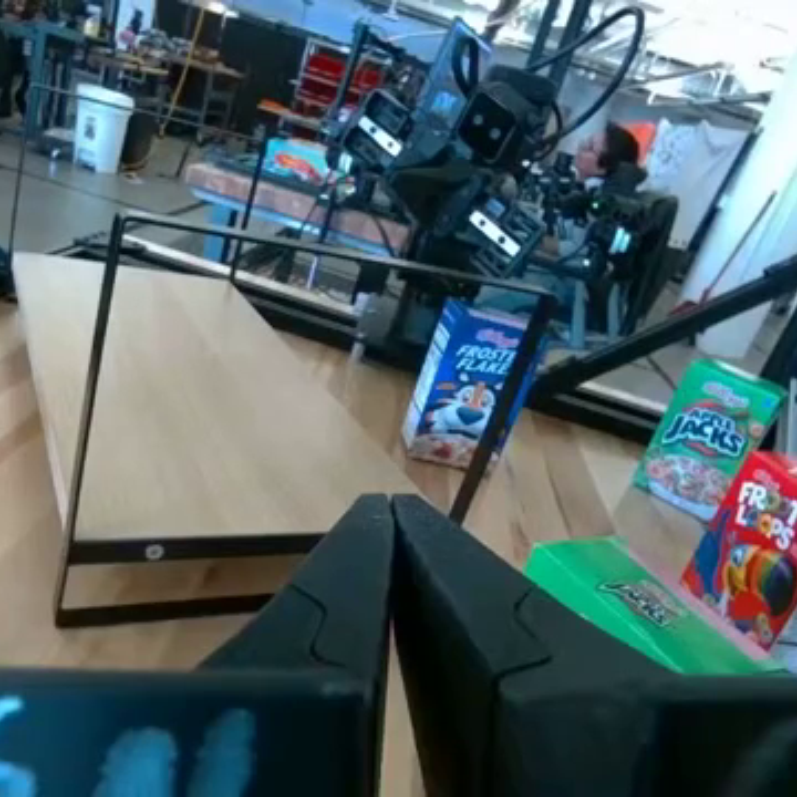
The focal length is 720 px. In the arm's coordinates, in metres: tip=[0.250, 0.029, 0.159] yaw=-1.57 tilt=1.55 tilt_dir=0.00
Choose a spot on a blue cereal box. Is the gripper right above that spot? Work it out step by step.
Blue cereal box: pixel (477, 335)
Spot straight below the gripper: below the picture
Error right in the picture ~ 0.112 m
Error up in the picture ~ 0.418 m
Picture right, in the arm's axes = (cos(yaw), sin(yaw)) = (cos(-1.57), sin(-1.57)) = (0.001, -1.000)
Picture up, in the arm's axes = (-sin(yaw), cos(yaw)) = (1.000, 0.001)
Move = error right * picture right + error up * picture up = 0.112 * (0.001, -1.000) + 0.418 * (1.000, 0.001) = (0.418, -0.112) m
Target = tip + move = (0.250, 0.029) + (0.418, -0.112) = (0.668, -0.083) m
Distance to move = sqrt(0.418**2 + (-0.112)**2) = 0.433 m
Lined up (within 0.02 m)? 0.433 >= 0.02, so no
